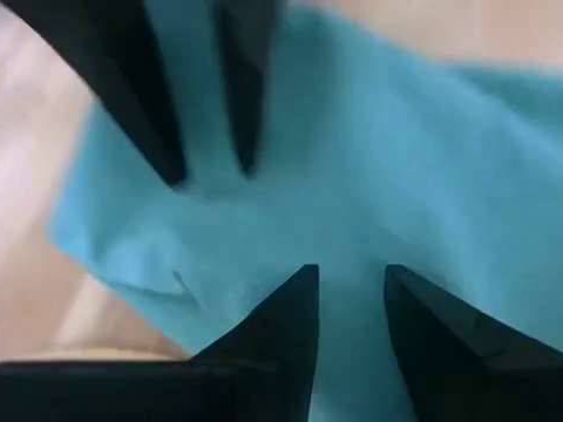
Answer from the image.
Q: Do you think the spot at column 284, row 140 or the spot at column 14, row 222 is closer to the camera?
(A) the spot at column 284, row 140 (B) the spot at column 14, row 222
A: (A) the spot at column 284, row 140
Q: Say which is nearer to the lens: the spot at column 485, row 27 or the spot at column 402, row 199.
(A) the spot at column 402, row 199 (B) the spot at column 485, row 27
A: (A) the spot at column 402, row 199
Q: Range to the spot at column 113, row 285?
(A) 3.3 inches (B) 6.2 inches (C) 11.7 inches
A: (B) 6.2 inches
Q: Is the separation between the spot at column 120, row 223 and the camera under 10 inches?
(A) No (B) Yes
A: (B) Yes
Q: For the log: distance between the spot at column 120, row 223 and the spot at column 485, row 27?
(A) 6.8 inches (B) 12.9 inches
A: (A) 6.8 inches
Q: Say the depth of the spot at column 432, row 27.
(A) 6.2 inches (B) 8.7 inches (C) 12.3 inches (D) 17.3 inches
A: (A) 6.2 inches
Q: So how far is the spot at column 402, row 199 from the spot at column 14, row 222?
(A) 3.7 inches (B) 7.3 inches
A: (B) 7.3 inches
